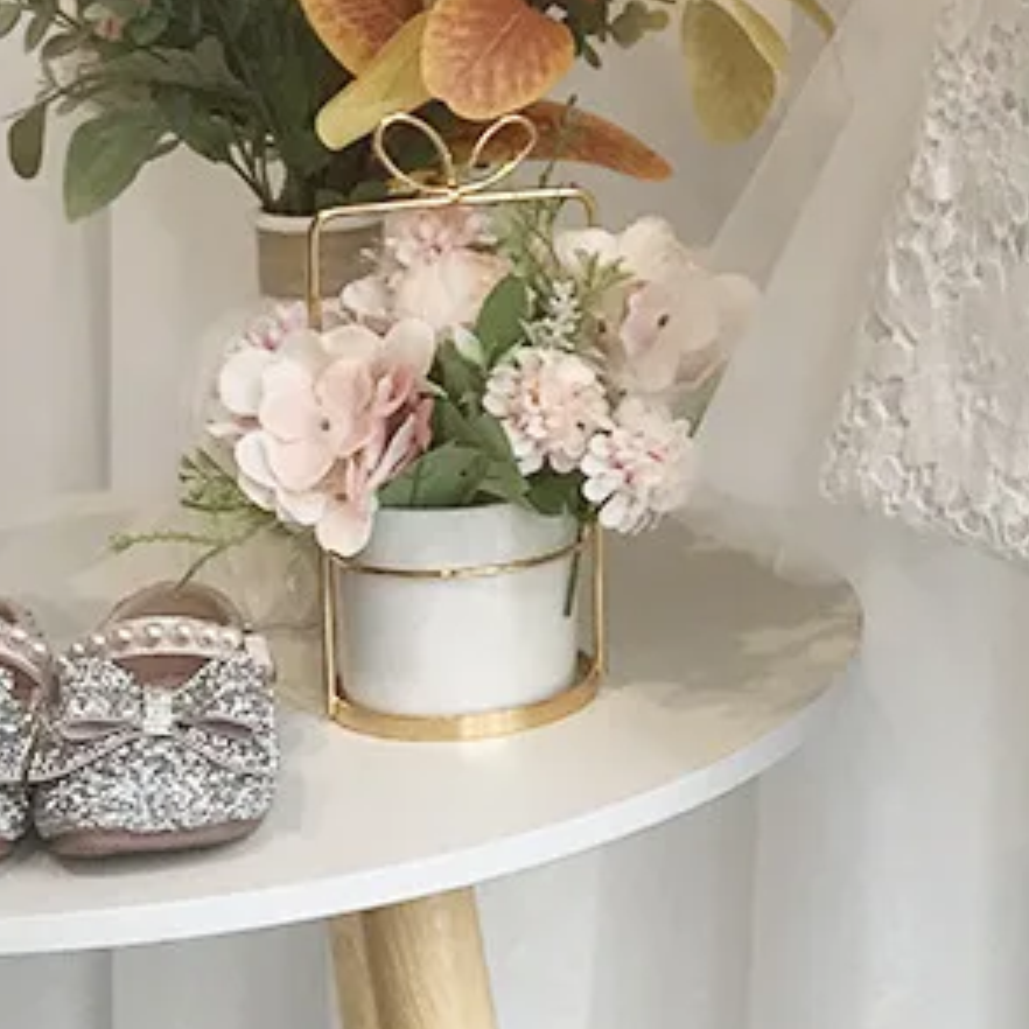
Input: is the white ceramic vase at x=460, y=614 thinner than 0.15 metres across
Return a boolean.
Output: true
Input: is the silver glitter shoe at x=159, y=729 thinner than 0.1 metres across
Return a boolean.
Output: true
Input: Can you measure the sparkly shoe pair at x=40, y=736 to the silver glitter shoe at x=159, y=729? Report lengths in meters.
Output: That's roughly 0.03 metres.
Input: Quick one: depth of the white ceramic vase at x=460, y=614? Report lengths in meters.
Output: Around 1.33 metres.
